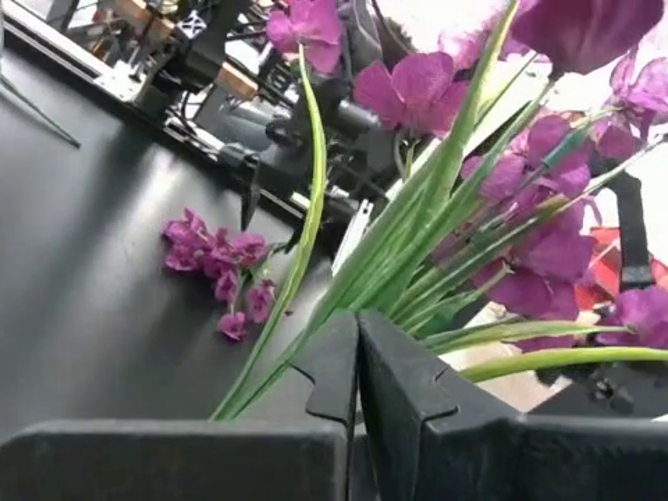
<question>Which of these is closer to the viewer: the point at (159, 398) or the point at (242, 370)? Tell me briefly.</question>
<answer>Closer: the point at (159, 398)</answer>
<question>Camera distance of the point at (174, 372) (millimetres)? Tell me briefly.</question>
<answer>Somewhere near 355mm.</answer>
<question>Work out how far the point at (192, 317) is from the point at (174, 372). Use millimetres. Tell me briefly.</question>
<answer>~76mm</answer>
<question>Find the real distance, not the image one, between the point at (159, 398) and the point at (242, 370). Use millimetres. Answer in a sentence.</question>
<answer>It comes to 87mm.</answer>
